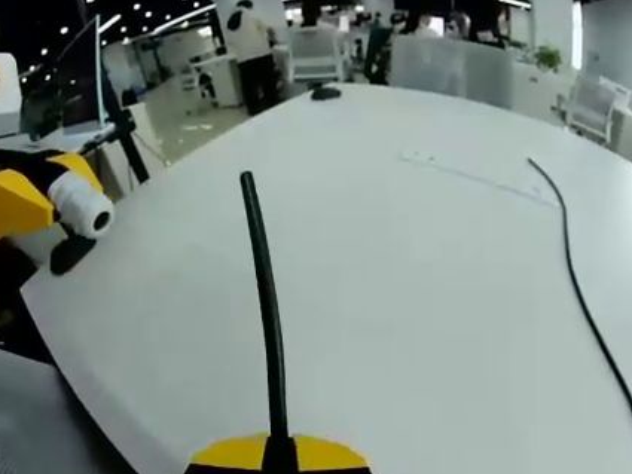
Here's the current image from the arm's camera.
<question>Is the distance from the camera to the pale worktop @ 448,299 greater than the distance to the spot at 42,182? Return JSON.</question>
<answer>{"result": true}</answer>
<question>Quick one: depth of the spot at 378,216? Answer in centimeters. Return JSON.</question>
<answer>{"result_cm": 40.8}</answer>
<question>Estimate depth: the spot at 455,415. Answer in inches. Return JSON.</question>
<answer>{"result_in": 7.8}</answer>
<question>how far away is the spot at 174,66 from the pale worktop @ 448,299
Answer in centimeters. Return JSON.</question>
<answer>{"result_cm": 585.8}</answer>
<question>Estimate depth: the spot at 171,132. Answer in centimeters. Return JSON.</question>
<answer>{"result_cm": 355.4}</answer>
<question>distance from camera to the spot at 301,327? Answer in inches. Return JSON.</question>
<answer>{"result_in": 11.0}</answer>
